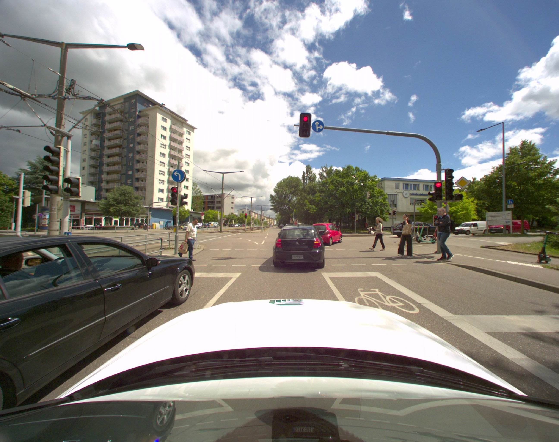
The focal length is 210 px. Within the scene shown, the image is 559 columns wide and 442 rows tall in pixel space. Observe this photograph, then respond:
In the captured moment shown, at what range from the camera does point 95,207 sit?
4641 centimetres

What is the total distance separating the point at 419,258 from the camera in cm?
820

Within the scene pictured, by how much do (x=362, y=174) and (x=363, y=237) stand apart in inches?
937

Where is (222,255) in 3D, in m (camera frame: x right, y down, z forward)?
(-2.72, 1.60, 9.42)

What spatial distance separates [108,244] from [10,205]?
5724 cm

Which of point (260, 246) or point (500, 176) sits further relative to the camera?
point (500, 176)

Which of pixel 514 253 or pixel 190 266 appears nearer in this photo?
pixel 190 266

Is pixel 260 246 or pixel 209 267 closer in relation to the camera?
pixel 209 267

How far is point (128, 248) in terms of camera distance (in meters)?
2.85

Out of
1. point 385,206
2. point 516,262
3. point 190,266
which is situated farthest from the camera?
point 385,206

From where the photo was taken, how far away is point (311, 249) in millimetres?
6431

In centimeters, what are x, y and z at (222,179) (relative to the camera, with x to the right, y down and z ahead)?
(-973, -632, 3343)

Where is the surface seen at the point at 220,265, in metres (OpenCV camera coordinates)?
(-2.18, 1.56, 7.26)

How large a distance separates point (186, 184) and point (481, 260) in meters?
78.2

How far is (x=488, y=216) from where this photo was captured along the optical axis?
19.2m

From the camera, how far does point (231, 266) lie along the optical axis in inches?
280

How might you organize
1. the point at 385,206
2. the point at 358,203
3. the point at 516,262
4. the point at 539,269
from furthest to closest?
1. the point at 385,206
2. the point at 358,203
3. the point at 516,262
4. the point at 539,269

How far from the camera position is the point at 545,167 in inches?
685

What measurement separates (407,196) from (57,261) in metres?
48.6

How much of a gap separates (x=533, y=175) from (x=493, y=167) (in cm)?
325

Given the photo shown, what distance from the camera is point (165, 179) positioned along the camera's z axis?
6525cm

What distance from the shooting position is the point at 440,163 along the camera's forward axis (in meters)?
9.29

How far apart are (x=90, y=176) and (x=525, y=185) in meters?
103
